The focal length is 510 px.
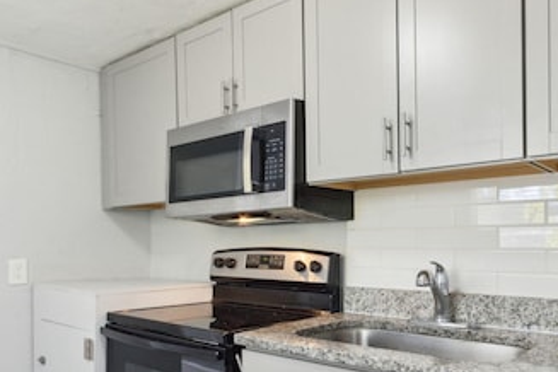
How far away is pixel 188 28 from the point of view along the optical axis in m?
2.49

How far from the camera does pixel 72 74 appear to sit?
296 cm

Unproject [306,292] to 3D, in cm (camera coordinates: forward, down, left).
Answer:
(215, 46, -12)

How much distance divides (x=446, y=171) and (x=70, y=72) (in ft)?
7.27

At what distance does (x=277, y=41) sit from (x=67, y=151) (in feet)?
4.79

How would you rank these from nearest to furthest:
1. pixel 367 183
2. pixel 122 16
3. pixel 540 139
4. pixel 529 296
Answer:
pixel 540 139 → pixel 529 296 → pixel 367 183 → pixel 122 16

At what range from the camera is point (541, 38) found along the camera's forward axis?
1.39m

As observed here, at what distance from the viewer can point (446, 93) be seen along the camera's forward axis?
156 cm

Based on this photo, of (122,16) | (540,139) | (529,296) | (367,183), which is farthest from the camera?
(122,16)

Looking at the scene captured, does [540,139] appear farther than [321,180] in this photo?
No

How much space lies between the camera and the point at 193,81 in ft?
7.90

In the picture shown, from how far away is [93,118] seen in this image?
3.01 m

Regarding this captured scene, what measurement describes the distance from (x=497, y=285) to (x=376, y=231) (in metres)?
0.53

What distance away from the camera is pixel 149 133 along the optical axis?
2.65 meters

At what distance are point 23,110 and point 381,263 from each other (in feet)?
6.51

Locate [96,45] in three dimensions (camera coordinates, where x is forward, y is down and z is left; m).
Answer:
(2.71, -0.69, 0.91)

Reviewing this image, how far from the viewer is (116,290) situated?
87.8 inches

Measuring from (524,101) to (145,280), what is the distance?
2.20 meters

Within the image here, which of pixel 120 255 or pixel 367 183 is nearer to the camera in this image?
pixel 367 183

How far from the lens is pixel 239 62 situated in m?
2.19

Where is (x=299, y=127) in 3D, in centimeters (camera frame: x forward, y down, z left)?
(192, -21, -8)

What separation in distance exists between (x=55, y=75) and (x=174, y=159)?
0.96 meters

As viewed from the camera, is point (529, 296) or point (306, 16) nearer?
point (529, 296)
